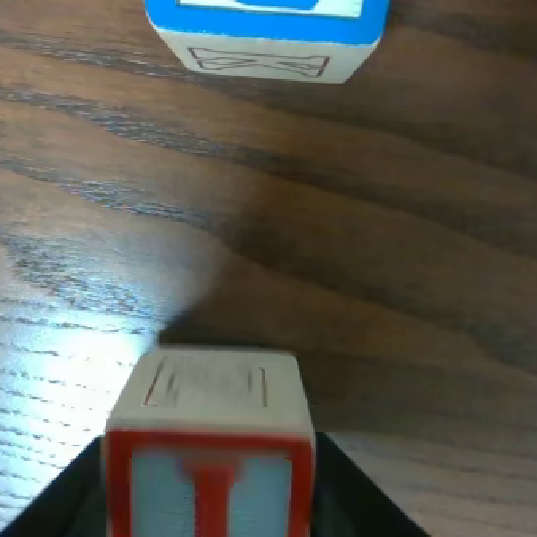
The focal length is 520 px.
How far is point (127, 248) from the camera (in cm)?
10.2
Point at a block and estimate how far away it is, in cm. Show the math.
Pixel: (210, 429)
Opposite edges: (105, 459), (313, 459)
Apparent span = 313 − 105 = 208 px
Actual span ≈ 3.0 cm
Depth = focal length × actual span ÷ apparent span = 520 × 3.0 ÷ 208 = 7.5 cm
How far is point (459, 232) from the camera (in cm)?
9.3
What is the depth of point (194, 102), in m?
0.09
